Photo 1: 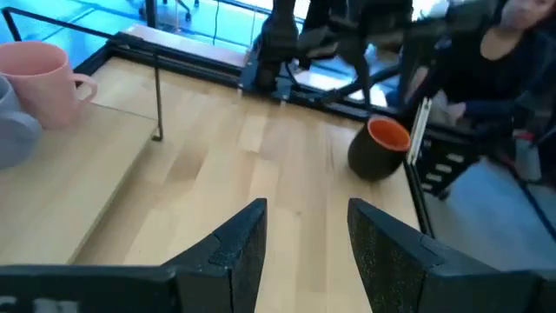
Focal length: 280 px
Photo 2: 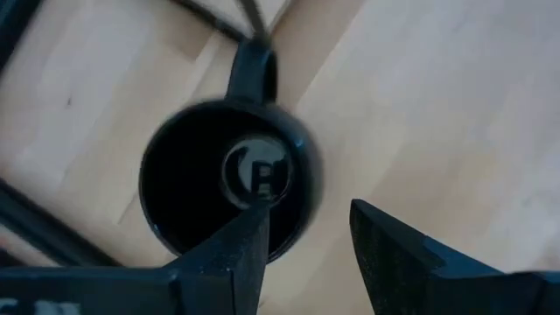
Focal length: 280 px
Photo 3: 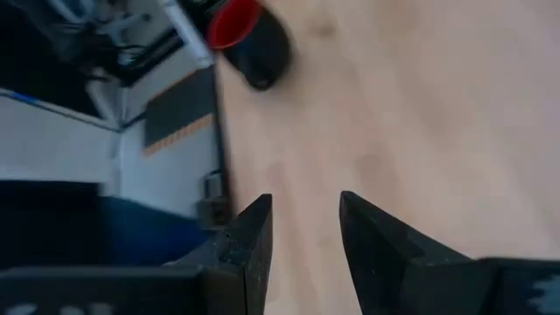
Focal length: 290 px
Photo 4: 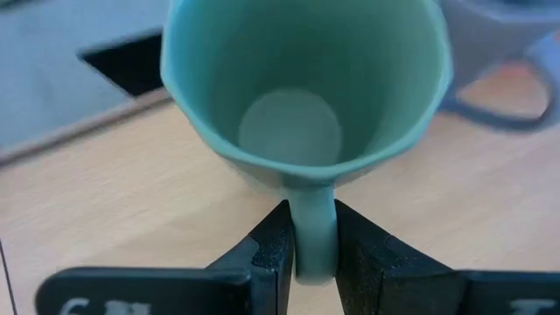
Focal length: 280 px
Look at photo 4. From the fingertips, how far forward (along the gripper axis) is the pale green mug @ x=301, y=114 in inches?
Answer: Around 1.3 inches
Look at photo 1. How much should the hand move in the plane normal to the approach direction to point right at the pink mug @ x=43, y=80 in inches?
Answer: 12.8 inches to the left, 1.1 inches up
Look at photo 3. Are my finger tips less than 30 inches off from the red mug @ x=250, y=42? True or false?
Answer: True
